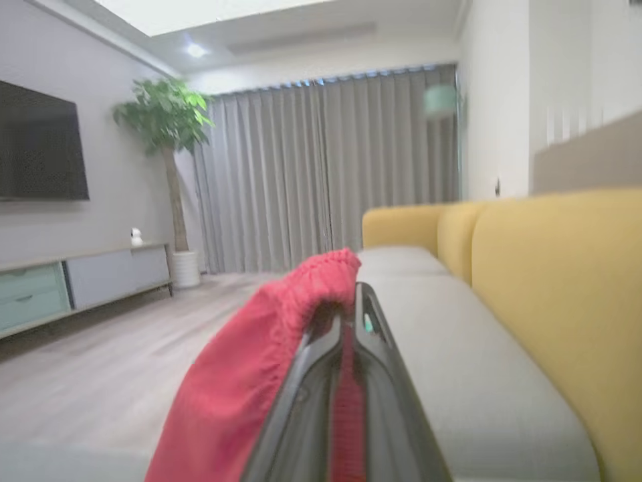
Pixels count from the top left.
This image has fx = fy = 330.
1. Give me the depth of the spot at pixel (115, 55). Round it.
about 2.99 metres
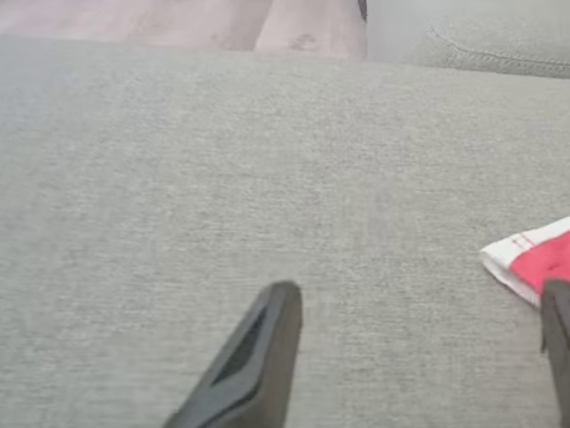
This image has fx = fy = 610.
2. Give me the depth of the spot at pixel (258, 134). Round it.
about 0.29 metres
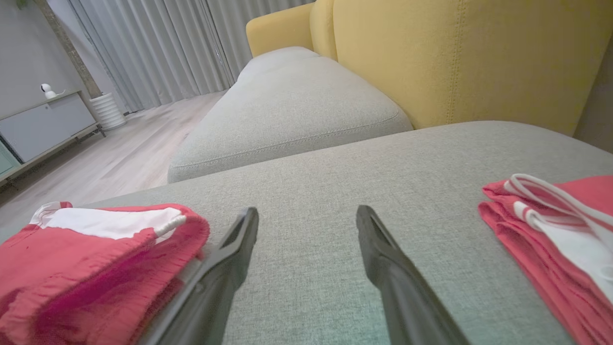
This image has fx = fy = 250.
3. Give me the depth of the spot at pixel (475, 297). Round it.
about 0.13 metres
